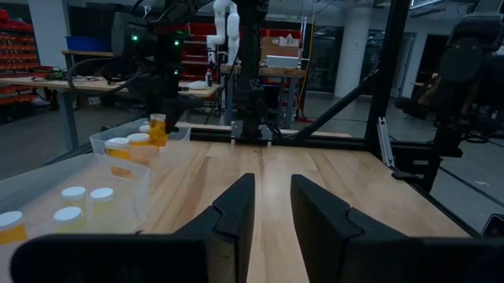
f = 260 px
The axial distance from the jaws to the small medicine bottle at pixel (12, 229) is 13.2 centimeters.
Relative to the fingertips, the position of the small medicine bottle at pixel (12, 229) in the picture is lower.
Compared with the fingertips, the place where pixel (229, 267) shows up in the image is lower.
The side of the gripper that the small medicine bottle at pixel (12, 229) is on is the left.
